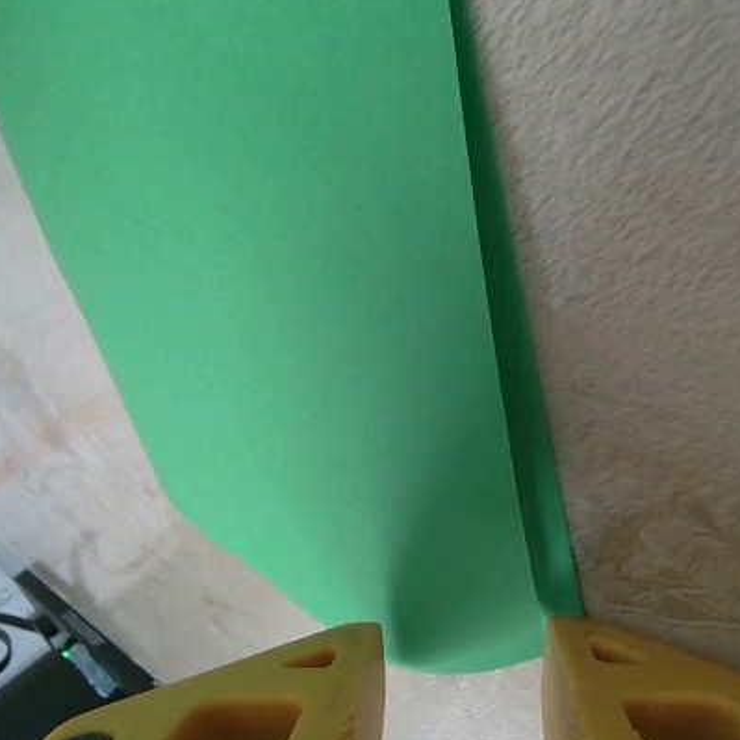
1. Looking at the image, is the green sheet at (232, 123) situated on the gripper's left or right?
Left
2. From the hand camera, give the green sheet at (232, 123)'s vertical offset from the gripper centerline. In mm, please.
Up: 62 mm
